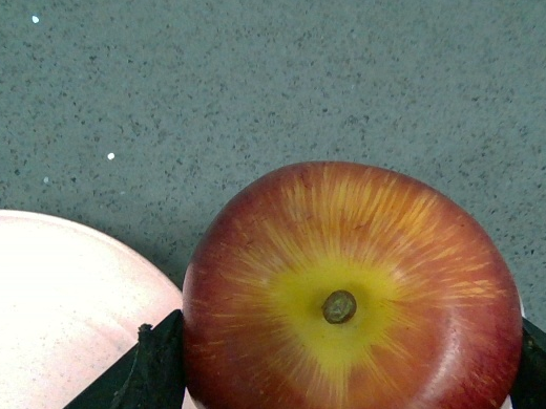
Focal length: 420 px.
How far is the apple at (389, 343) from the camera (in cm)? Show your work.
Real span ≈ 7.2 cm
Edges: (189, 263), (509, 391)
Span in the image = √((509 − 189)² + (391 − 263)²) = 345 px
Distance from the camera = focal length × real span / span in the image = 420 × 7.2 / 345 = 8.8 cm
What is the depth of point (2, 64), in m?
0.239
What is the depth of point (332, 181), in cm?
8.7
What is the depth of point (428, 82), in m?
0.263
